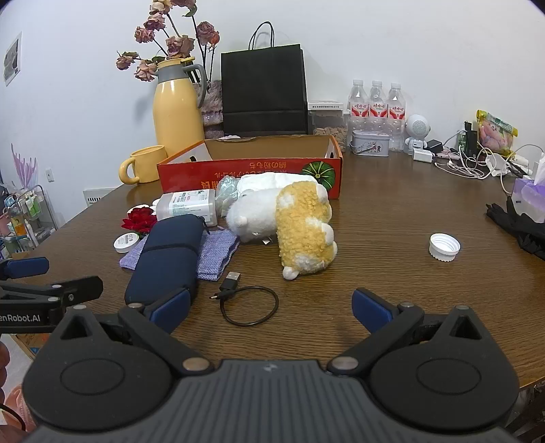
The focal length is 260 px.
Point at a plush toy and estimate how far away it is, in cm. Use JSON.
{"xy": [307, 245], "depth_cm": 23.1}
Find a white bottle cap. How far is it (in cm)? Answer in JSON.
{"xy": [129, 240], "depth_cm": 31.5}
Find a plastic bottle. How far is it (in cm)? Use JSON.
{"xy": [396, 102], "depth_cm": 65.0}
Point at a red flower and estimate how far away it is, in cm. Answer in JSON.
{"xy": [140, 220], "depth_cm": 33.3}
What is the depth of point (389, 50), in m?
0.597
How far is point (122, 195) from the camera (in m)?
0.518
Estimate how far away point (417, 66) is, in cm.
60.0
